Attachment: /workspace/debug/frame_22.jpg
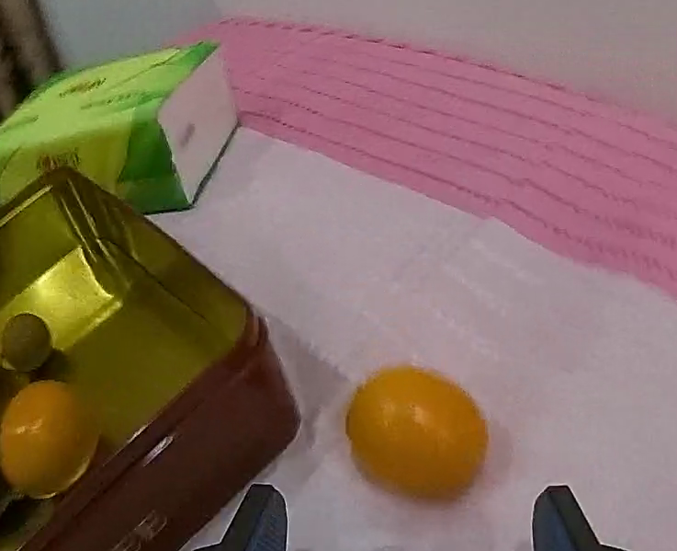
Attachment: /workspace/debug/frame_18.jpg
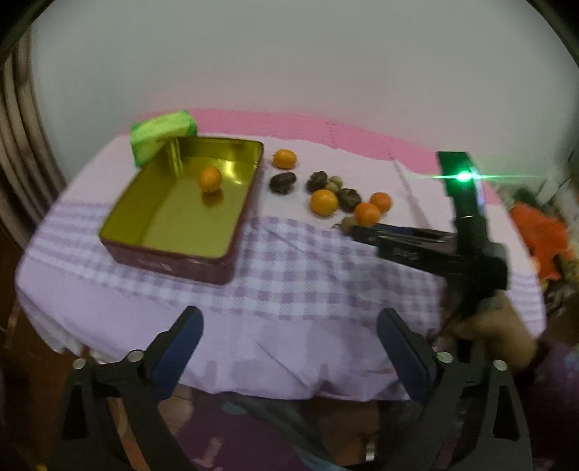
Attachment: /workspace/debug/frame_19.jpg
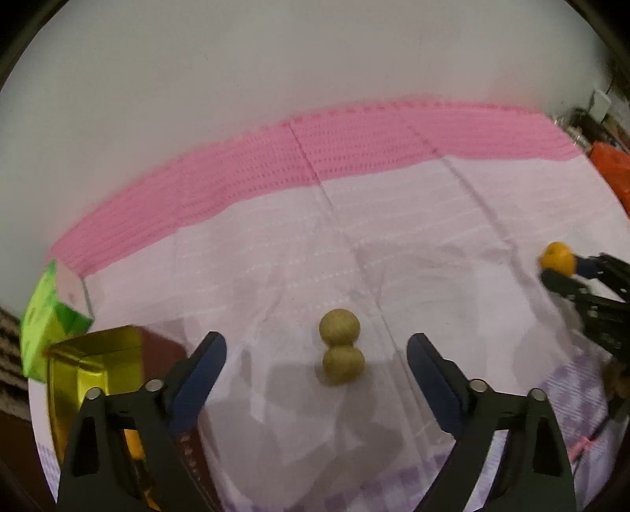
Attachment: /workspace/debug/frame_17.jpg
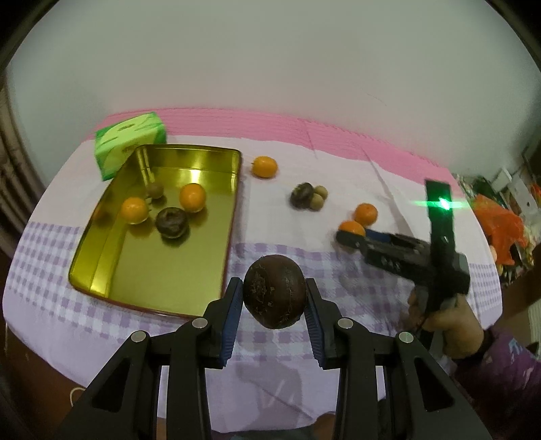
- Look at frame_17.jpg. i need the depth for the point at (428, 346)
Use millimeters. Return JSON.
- {"value_mm": 168}
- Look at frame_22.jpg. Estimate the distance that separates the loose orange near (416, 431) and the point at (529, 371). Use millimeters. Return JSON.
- {"value_mm": 57}
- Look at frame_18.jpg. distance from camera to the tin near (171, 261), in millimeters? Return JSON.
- {"value_mm": 204}
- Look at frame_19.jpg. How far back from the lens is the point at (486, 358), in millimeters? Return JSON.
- {"value_mm": 133}
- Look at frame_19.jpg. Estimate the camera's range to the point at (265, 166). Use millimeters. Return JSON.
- {"value_mm": 254}
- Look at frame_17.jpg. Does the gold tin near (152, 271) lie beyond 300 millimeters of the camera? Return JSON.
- {"value": false}
